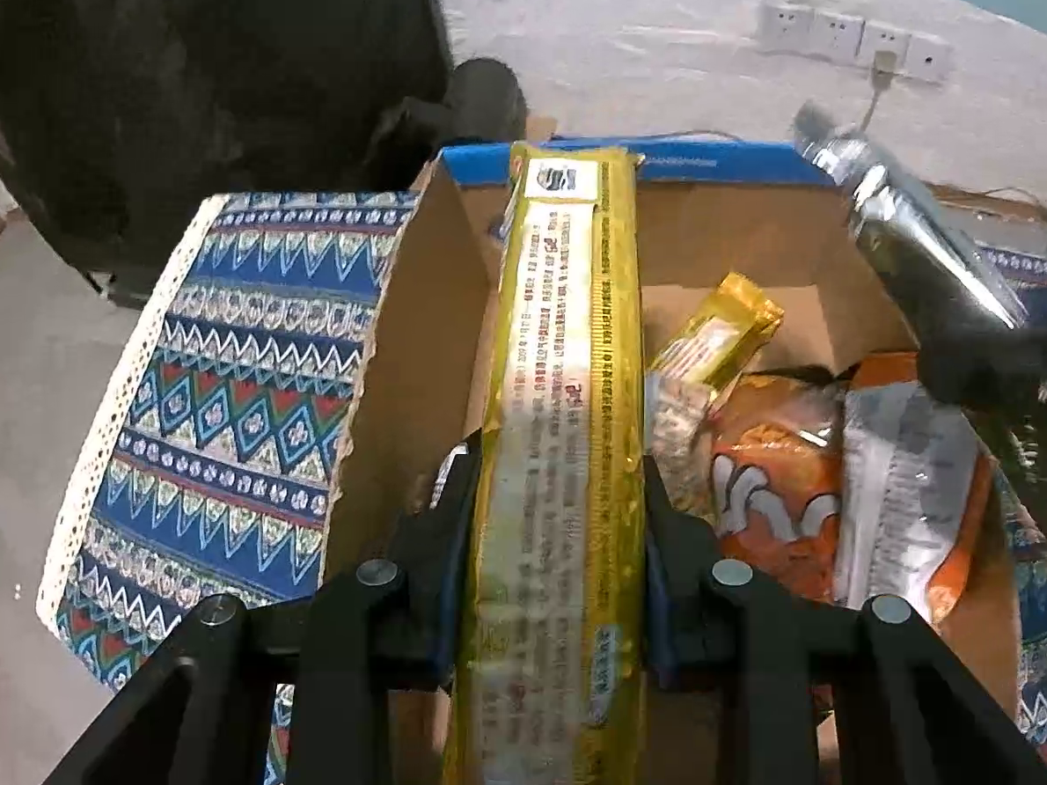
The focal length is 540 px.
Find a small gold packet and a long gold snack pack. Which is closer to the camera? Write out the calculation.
Small gold packet: at (721, 336), depth ≈ 27.8 cm
Long gold snack pack: at (562, 407), depth ≈ 9.9 cm
Compare the depths: 9.9 < 27.8
Answer: long gold snack pack
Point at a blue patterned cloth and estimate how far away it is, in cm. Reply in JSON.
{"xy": [228, 389], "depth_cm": 32.6}
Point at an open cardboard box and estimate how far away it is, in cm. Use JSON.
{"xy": [413, 354], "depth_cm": 23.0}
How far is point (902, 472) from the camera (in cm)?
14.3
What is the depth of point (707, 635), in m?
0.068
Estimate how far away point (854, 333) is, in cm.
26.5
